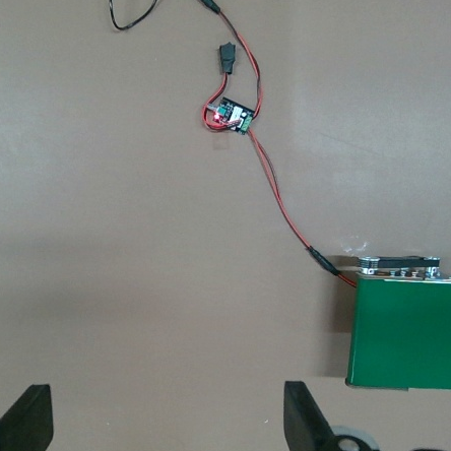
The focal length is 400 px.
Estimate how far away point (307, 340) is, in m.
0.60
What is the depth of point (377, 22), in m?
0.53
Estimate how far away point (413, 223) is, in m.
0.57
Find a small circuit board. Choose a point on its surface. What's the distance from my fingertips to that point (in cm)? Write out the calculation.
Where the fingertips would meet: at (170, 392), depth ≈ 16.4 cm
Small circuit board: at (231, 114), depth ≈ 54.1 cm
Forward = object depth - fingertip depth = 54.1 - 16.4 = 37.7 cm
Right of the fingertips ≈ 6.0 cm
Down from the fingertips ≈ -24.0 cm
Straight-line distance = √(forward² + right² + down²) = √(37.7² + 6.0² + (-24.0)²) = 45.1 cm
